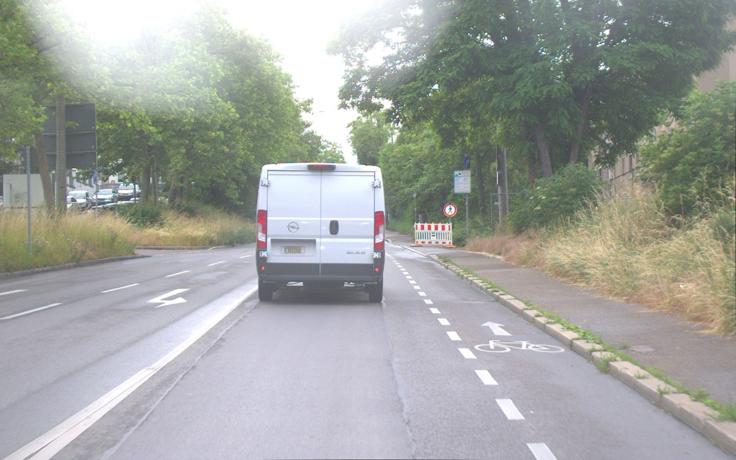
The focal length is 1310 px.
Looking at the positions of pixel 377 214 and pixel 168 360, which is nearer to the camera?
pixel 168 360

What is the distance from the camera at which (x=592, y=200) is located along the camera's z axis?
31806 millimetres

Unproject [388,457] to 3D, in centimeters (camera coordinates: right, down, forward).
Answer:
(14, 143, 812)

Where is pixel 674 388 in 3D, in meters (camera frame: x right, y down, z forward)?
(2.46, 1.29, 10.46)

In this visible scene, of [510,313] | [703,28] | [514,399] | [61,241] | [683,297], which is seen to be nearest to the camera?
[514,399]

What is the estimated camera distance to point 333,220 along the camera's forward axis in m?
19.9

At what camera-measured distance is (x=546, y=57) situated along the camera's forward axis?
1475 inches

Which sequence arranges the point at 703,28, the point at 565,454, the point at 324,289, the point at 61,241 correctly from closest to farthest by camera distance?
the point at 565,454 → the point at 324,289 → the point at 61,241 → the point at 703,28

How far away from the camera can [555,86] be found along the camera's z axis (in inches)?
1422

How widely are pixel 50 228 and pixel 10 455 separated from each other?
93.7 feet

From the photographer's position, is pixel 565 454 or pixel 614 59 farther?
pixel 614 59

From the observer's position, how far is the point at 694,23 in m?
36.0

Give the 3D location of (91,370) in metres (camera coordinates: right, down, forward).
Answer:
(-2.54, 1.33, 12.14)

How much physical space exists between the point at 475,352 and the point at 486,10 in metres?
24.4

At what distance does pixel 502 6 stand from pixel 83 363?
26.1m

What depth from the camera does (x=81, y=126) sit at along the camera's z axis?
41.6m

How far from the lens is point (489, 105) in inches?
1751

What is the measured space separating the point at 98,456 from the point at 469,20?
30.8 meters

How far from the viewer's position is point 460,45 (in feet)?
123

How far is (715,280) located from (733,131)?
7.07 metres

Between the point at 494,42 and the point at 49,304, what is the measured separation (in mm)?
24571

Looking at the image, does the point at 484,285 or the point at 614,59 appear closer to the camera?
the point at 484,285

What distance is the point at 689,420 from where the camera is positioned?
31.0 feet
